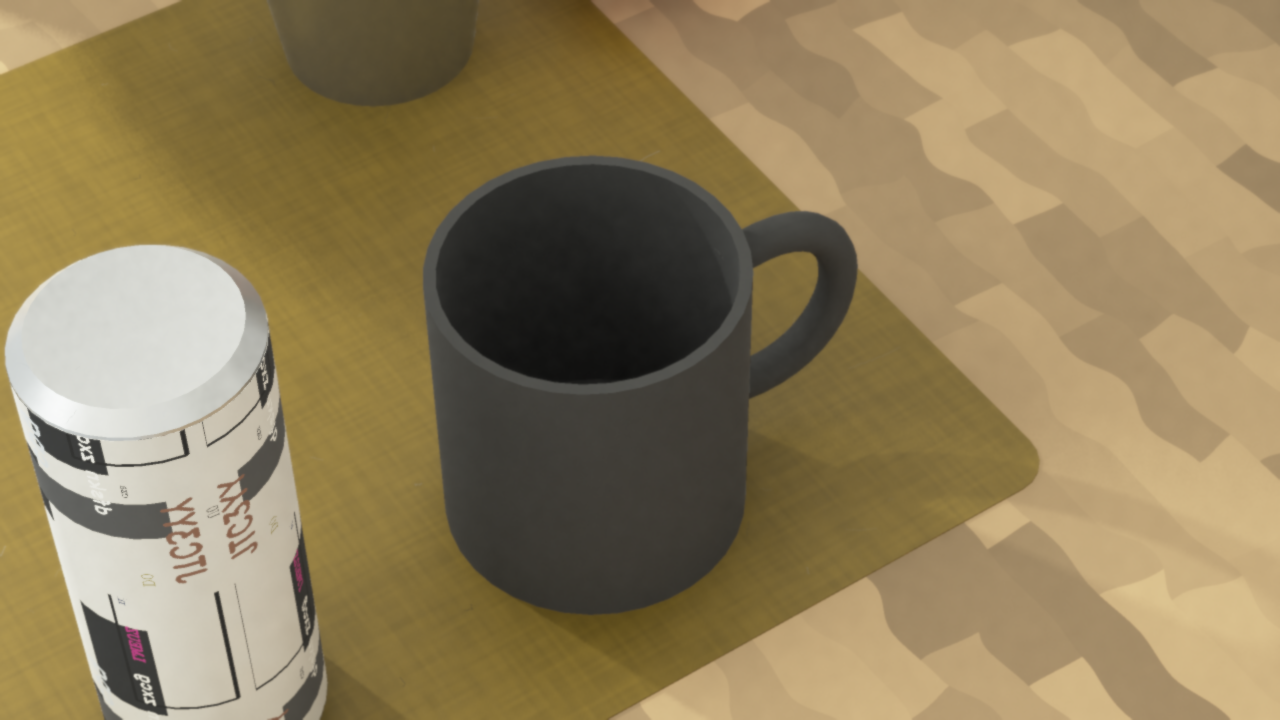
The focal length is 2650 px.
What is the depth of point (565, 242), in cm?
65.8
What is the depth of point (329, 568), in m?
0.662
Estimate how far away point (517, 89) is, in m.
0.779
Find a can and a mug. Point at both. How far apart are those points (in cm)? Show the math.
Can: pixel (170, 486), depth ≈ 53.3 cm
Mug: pixel (599, 313), depth ≈ 67.9 cm
Gap across the image ≈ 9.2 cm
Depth gap = 67.9 − 53.3 = 14.6 cm
Straight-line distance = √(gap across the image² + depth gap²) = √(9.2² + 14.6²) = 17.3 cm
